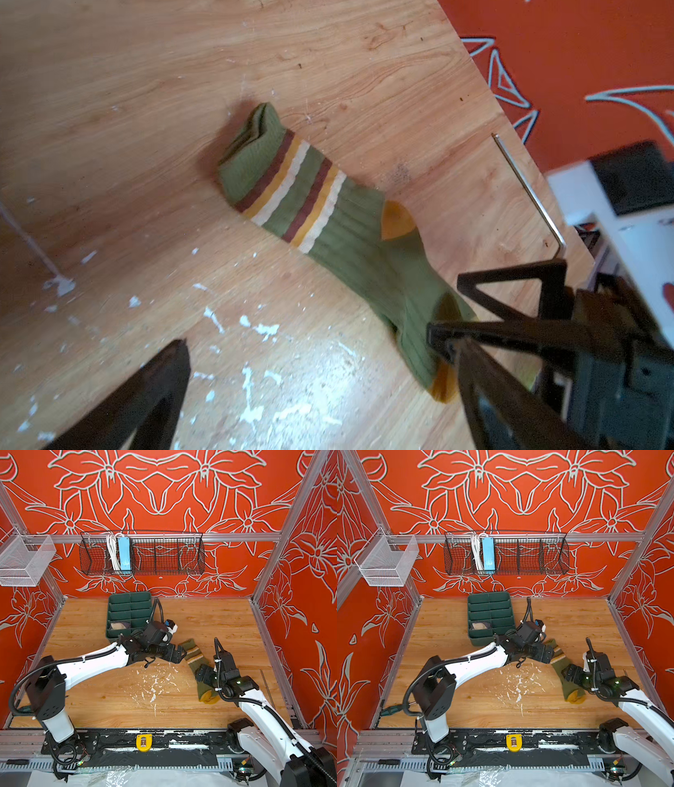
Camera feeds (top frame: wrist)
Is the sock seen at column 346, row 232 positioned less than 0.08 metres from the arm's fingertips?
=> no
